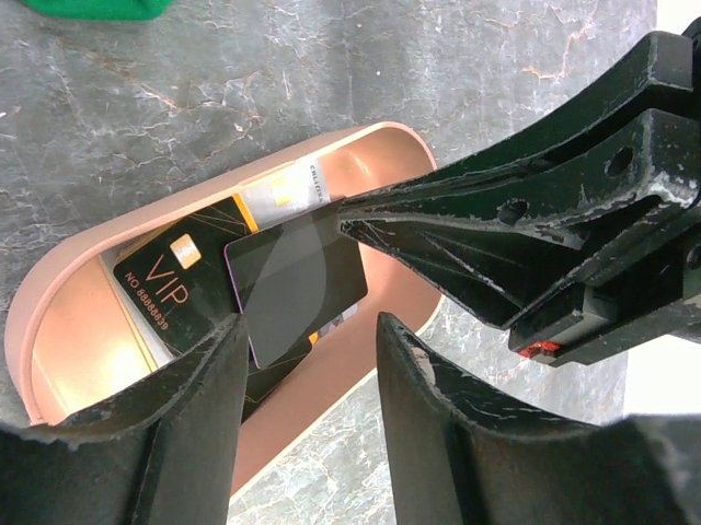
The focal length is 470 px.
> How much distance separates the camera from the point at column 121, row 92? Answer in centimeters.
I'd estimate 16.4 centimeters.
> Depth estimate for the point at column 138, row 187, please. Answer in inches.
The camera is 6.7 inches from the point at column 138, row 187.
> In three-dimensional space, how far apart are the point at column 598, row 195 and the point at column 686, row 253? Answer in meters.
The distance is about 0.024 meters.
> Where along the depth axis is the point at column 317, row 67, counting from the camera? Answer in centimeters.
22.7 centimeters, roughly.
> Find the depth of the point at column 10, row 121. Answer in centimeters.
The depth is 14.1 centimeters.
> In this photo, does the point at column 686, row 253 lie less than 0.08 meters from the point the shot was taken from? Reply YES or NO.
NO.
